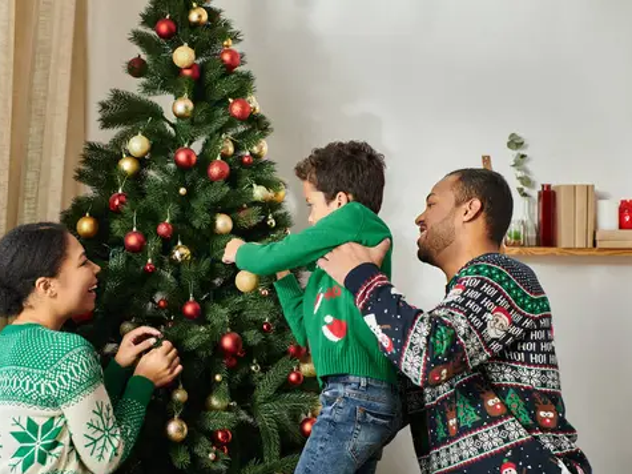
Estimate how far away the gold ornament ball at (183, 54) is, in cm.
214.1
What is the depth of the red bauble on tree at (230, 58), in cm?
218.2
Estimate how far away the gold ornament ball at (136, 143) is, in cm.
211.5
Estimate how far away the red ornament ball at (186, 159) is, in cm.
209.4
